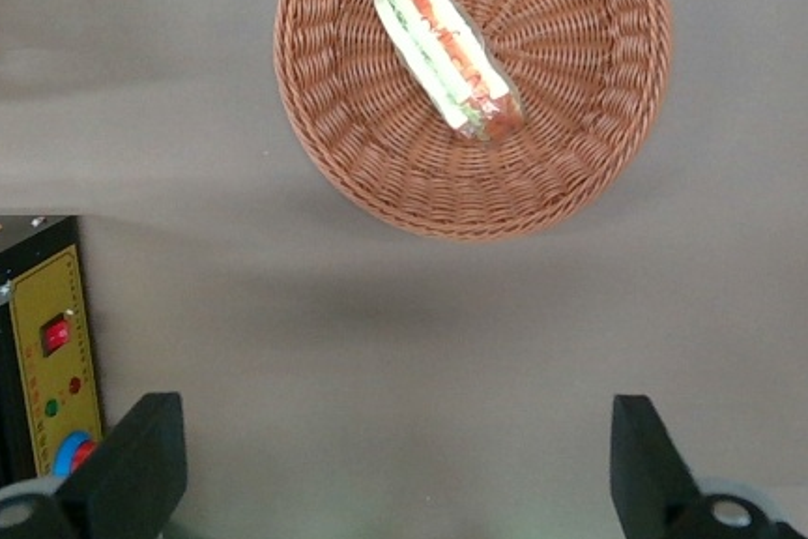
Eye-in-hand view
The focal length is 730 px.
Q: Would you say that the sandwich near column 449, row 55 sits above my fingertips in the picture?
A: Yes.
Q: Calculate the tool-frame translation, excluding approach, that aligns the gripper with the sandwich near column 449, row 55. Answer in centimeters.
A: Shift 0.9 centimeters to the right and 7.6 centimeters up.
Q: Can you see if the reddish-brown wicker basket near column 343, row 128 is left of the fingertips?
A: Yes.
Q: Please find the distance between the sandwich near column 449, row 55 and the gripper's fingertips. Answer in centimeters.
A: Approximately 35.3 centimeters.
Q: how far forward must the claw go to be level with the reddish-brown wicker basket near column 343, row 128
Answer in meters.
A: 0.428 meters from the fingertips.
